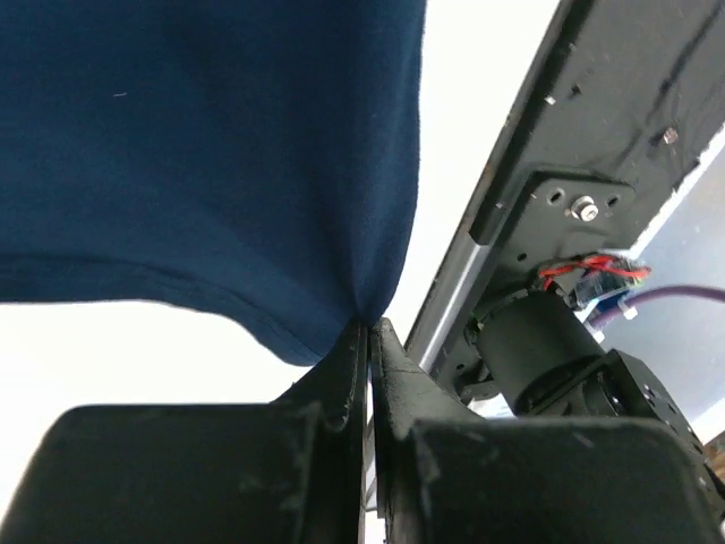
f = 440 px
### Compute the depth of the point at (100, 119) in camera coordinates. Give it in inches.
Somewhere near 6.0 in.

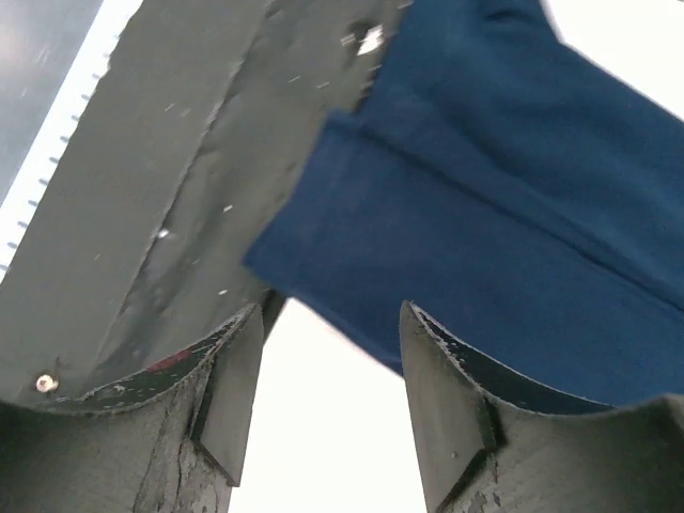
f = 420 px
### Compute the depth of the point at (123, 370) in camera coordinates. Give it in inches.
Somewhere near 8.0 in.

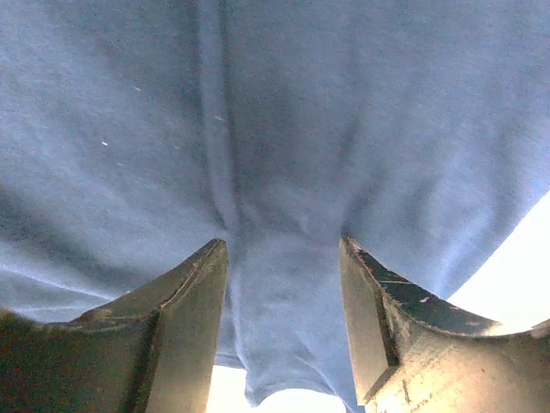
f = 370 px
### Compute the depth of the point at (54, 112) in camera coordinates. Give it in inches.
Somewhere near 4.6 in.

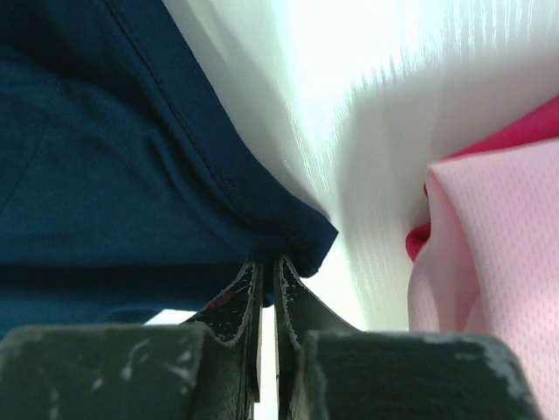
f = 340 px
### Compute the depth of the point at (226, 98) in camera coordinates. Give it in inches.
Somewhere near 4.7 in.

